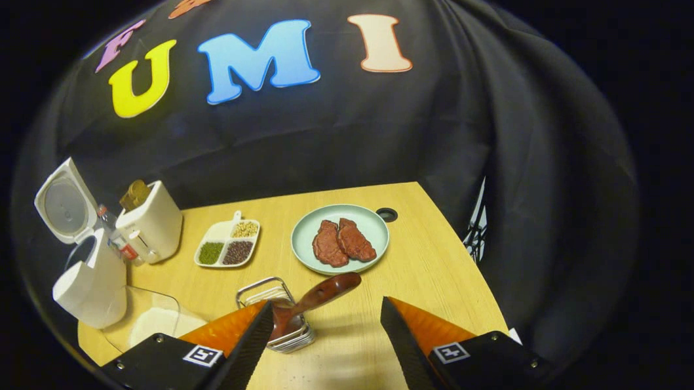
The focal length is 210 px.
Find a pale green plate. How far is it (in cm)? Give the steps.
Position in the image: (372, 226)
Edges: (291, 239), (388, 239)
Apparent size = 388 − 291 = 97 px
True size ≈ 20.2 cm
Distance = focal length × true size ÷ apparent size = 210 × 20.2 ÷ 97 = 43.7 cm
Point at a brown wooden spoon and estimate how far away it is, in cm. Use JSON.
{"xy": [285, 308], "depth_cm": 21.7}
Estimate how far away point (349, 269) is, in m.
0.374
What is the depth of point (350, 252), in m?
0.383
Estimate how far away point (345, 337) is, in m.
0.271
